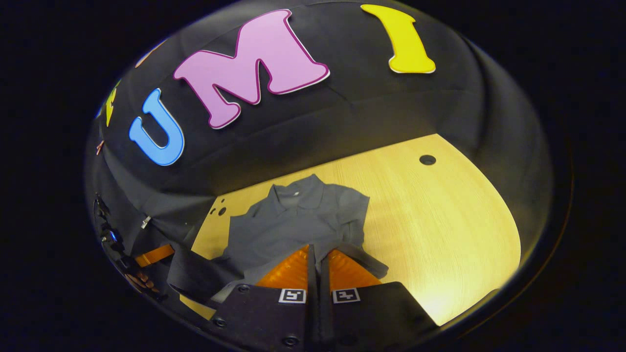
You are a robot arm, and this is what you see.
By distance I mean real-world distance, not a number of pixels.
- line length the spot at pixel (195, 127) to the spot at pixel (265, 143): 24.9 centimetres
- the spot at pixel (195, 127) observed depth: 35.8 centimetres
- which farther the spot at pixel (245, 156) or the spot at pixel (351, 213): The spot at pixel (245, 156)
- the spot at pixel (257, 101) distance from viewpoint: 33.2 centimetres
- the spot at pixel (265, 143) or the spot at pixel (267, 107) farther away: The spot at pixel (265, 143)
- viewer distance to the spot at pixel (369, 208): 36.6 centimetres
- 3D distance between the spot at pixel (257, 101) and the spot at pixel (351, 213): 39.8 centimetres
